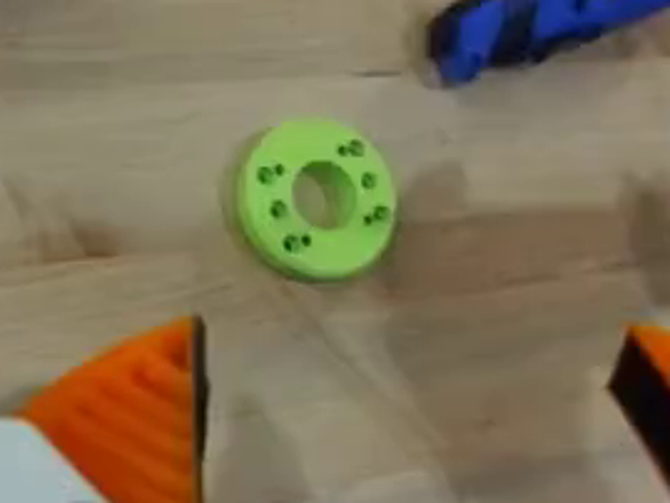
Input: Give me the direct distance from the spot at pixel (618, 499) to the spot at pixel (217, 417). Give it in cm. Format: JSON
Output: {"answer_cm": 25}
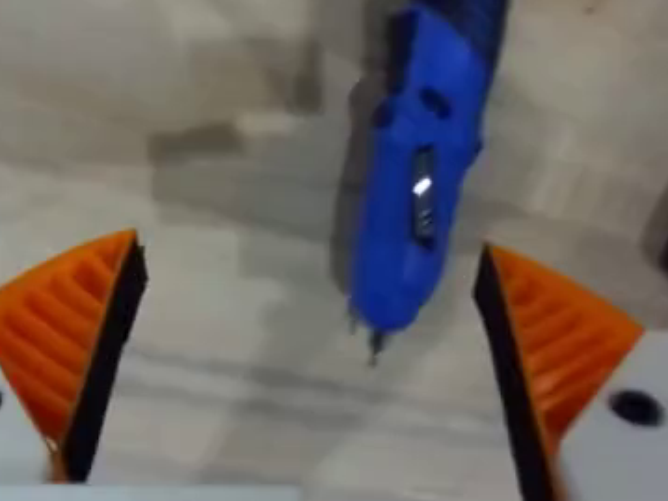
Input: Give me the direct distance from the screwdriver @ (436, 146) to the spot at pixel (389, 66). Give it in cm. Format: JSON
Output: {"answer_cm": 4}
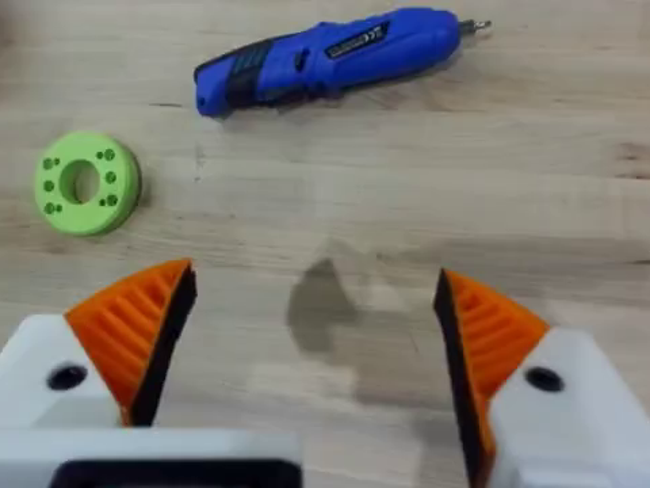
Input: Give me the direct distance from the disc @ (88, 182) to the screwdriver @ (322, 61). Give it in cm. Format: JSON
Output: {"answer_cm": 23}
